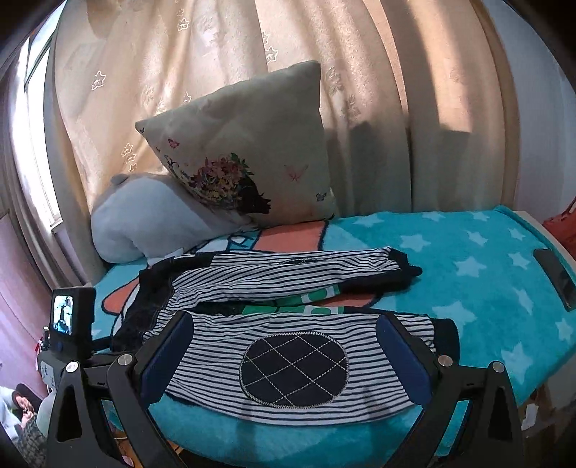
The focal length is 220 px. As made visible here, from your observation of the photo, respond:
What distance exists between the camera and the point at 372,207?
446 mm

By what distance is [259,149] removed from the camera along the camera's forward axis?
321 millimetres

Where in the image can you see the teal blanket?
(479,274)

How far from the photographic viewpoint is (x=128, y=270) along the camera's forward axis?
1.425ft

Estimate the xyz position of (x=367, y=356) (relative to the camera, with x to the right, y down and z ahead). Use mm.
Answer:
(79, 104, 184)

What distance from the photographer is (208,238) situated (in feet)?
1.507

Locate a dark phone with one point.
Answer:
[554,277]

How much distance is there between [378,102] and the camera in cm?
31.8

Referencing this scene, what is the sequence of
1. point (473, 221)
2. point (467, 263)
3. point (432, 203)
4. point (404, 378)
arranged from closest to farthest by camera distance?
point (404, 378)
point (467, 263)
point (473, 221)
point (432, 203)

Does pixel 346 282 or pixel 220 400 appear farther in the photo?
pixel 346 282

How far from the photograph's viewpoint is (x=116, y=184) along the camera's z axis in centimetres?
40.5

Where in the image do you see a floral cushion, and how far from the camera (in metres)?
(248, 158), 0.333 metres

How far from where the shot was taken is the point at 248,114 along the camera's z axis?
0.941 ft

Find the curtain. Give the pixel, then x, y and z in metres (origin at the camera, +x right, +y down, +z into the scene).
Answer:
[360,90], at (0.141, -0.293, 0.318)

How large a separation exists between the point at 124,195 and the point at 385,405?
1.852 feet

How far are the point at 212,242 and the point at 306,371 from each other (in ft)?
1.128

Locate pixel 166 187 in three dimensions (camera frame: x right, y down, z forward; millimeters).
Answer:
(-246, -124, 400)

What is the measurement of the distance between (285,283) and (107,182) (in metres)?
0.552

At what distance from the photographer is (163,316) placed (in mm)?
278

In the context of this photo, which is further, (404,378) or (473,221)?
(473,221)

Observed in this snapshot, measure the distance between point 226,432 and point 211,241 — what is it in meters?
0.380
